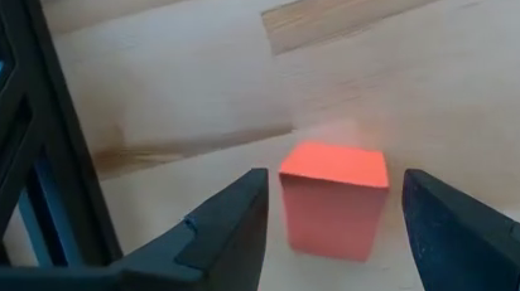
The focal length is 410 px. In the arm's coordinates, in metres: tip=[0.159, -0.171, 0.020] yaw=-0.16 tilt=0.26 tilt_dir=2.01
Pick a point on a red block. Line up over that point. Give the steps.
Red block: at (319, 166)
Where the gripper would land: (346, 170)
Offset right in the picture ≈ -0.007 m
Offset up in the picture ≈ 0.002 m
Picture right, in the arm's axes = (cos(yaw), sin(yaw)) = (cos(-0.16), sin(-0.16)) = (0.987, -0.159)
Picture up, in the arm's axes = (-sin(yaw), cos(yaw)) = (0.159, 0.987)
Move = offset right × picture right + offset up × picture up = -0.007 × (0.987, -0.159) + 0.002 × (0.159, 0.987) = (-0.007, 0.003) m
New position = tip + move = (0.159, -0.171) + (-0.007, 0.003) = (0.152, -0.168) m
Distance to move = √((-0.007)² + 0.003²) = 0.008 m
Lined up already (within 0.02 m)? 0.008 < 0.02, so yes
